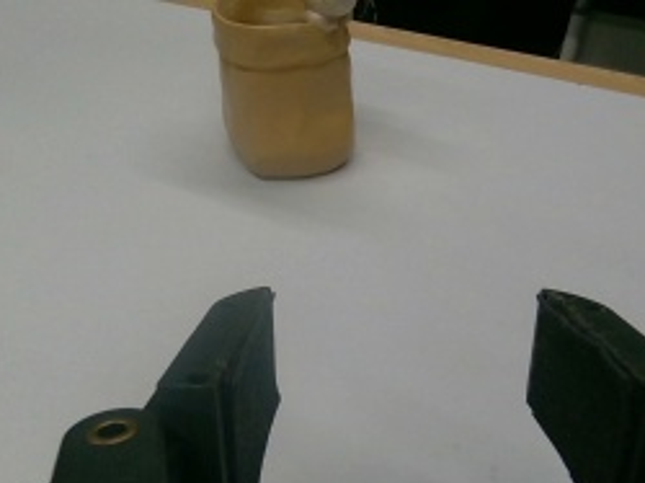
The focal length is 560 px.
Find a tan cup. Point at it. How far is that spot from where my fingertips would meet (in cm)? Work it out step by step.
Where the fingertips would meet: at (399, 342), depth ≈ 11.2 cm
Tan cup: at (285, 89), depth ≈ 27.1 cm
Ahead = object depth - fingertip depth = 27.1 - 11.2 = 15.9 cm
Right of the fingertips ≈ -4.3 cm
Down from the fingertips ≈ -11.3 cm
Distance = √(ahead² + right² + down²) = √(15.9² + (-4.3)² + (-11.3)²) = 20.0 cm
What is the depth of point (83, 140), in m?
0.338
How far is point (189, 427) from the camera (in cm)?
7.3
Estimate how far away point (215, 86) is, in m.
0.392
